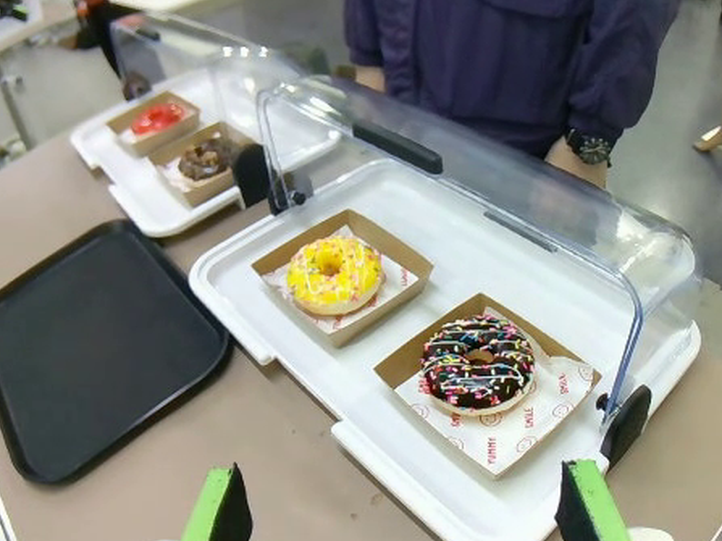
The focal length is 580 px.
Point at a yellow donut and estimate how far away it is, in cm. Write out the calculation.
Location: (336, 276)
Opposite edges: (288, 276), (383, 276)
Span in pixels = 383 - 288 = 95 px
Actual span: about 9.5 cm
Distance from the camera = focal length * actual span / span in pixels = 580 * 9.5 / 95 = 58.0 cm
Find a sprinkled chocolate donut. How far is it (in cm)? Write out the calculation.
Location: (477, 362)
Opposite edges: (422, 363), (533, 363)
Span in pixels = 533 - 422 = 111 px
Actual span: about 9.1 cm
Distance from the camera = focal length * actual span / span in pixels = 580 * 9.1 / 111 = 47.5 cm
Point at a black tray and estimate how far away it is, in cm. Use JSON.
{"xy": [100, 338], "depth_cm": 55.9}
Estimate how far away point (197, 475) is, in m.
0.446
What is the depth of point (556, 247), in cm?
36.8
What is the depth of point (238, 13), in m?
1.839
